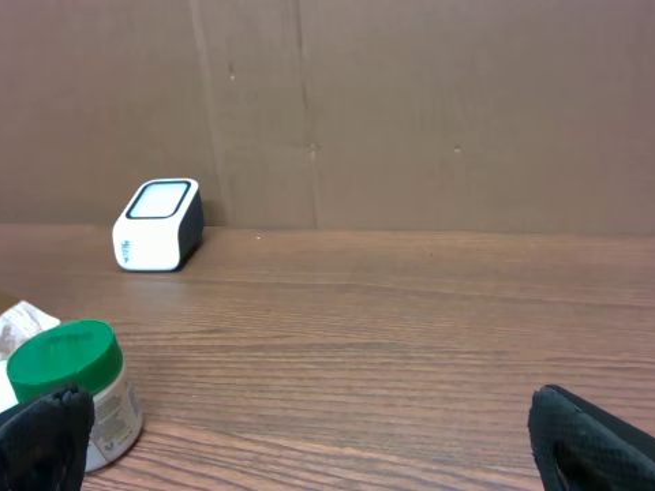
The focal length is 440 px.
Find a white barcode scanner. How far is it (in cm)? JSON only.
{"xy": [157, 227], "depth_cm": 54.9}
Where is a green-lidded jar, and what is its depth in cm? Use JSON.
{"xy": [73, 355], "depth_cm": 28.5}
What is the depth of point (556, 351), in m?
0.377
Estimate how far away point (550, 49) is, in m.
0.493
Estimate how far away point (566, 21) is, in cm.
47.8
